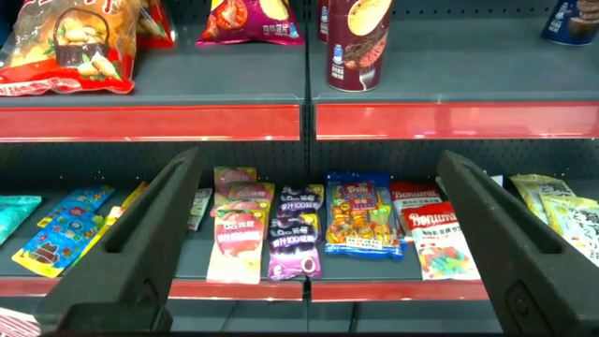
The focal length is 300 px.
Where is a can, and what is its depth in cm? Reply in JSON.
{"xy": [358, 17], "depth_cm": 29.8}
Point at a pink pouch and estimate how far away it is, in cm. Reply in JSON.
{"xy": [244, 20], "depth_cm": 44.4}
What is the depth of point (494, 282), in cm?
9.6
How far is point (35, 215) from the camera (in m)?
0.756
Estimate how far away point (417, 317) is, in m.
0.949
